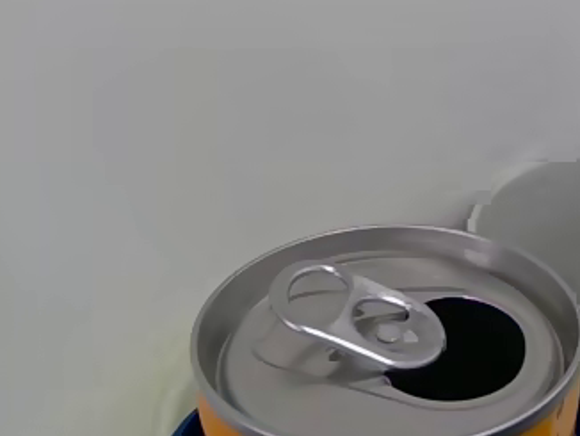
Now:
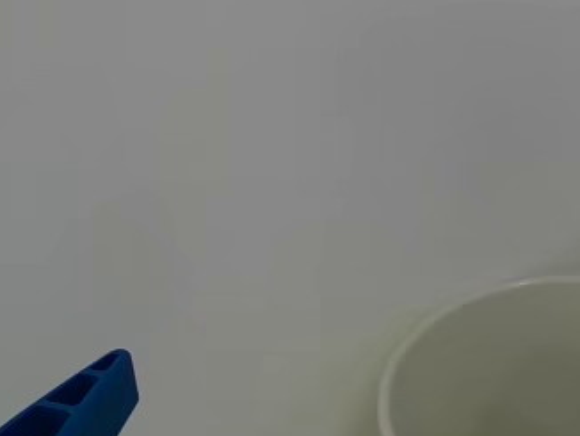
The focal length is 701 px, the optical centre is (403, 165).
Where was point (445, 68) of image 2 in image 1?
[183, 95]
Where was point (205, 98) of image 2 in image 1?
out of view
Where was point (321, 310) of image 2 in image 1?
[94, 358]
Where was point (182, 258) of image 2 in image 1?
out of view
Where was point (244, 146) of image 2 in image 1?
out of view
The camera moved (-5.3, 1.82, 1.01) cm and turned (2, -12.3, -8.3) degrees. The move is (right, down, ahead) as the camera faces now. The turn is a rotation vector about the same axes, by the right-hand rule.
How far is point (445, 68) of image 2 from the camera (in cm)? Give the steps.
In image 1: (183, 95)
Lens distortion: small
Corrected for the turn = (183, 95) rotated by (-2, 12.3, 8.3) degrees = (350, 103)
Parallax in x = 350 - 445 = -95 px
Pixels from centre = 350 - 403 = -53 px
Depth = (focal length * move right - pixels from centre * move ahead) / parallax = (701 * (-5.3) - (-53) * 1.01) / (-95) = (-3715.3 - (-53.53)) / (-95) = -3661.77 / (-95) = 38.5 cm
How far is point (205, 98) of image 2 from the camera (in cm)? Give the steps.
In image 1: out of view, so can't triangulate
Depth ~ 34.4 cm
